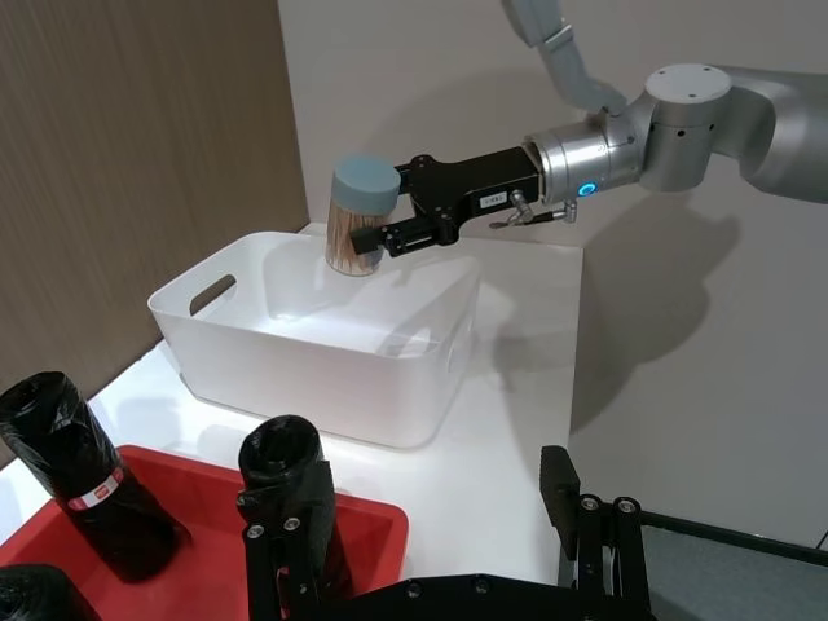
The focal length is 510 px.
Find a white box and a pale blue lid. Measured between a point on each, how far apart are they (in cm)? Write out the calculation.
White box: pixel (364, 356), depth ~ 41.0 cm
Pale blue lid: pixel (366, 181), depth ~ 36.9 cm
Offset across the image ~ 13.1 cm
Depth offset = 41.0 - 36.9 = 4.1 cm
Total distance = sqrt(offset across the image**2 + depth offset**2) = sqrt(13.1**2 + 4.1**2) = 13.7 cm
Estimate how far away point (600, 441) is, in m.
1.047
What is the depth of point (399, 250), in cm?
37.4
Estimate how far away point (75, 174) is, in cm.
49.8
